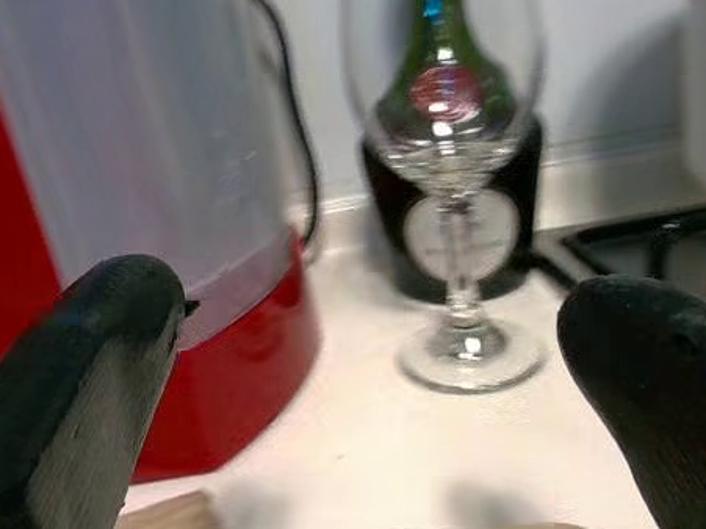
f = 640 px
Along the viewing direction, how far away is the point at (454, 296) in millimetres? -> 327 mm
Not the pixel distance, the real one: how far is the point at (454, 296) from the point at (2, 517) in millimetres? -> 285 mm
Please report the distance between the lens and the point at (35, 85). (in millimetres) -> 198 mm
